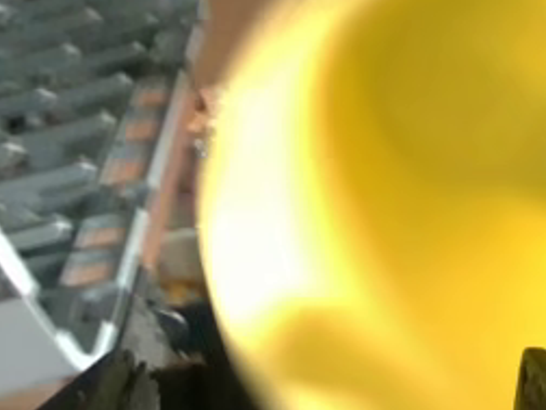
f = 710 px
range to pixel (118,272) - 0.42 m
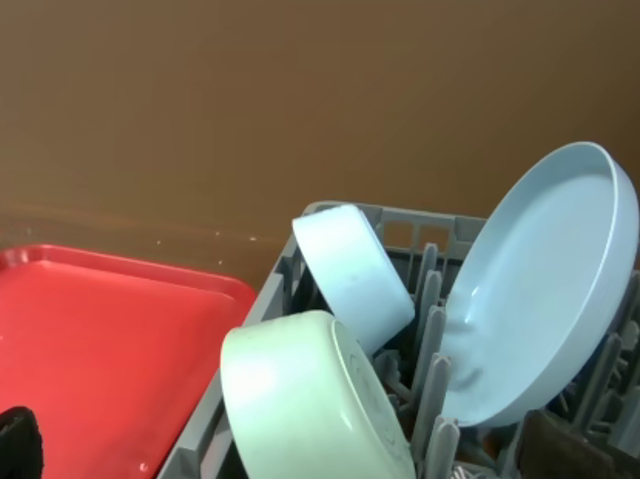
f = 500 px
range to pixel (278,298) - 0.33 m
